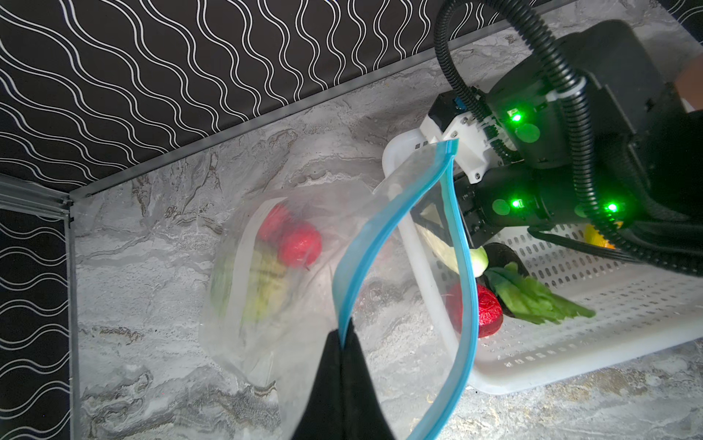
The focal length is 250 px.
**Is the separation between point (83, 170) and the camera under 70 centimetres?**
Yes.

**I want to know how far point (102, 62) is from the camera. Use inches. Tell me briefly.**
The depth of point (102, 62) is 12.5 inches.

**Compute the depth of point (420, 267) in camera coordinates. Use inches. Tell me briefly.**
The estimated depth of point (420, 267) from the camera is 10.2 inches.

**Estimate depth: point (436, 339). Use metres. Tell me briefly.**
From where the picture was taken, point (436, 339) is about 0.334 metres away.

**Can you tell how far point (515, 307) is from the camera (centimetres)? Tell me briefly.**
Seen from the camera, point (515, 307) lies at a depth of 27.0 centimetres.

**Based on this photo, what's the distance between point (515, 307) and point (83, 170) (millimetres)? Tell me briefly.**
Taking depth into account, point (515, 307) and point (83, 170) are 702 millimetres apart.

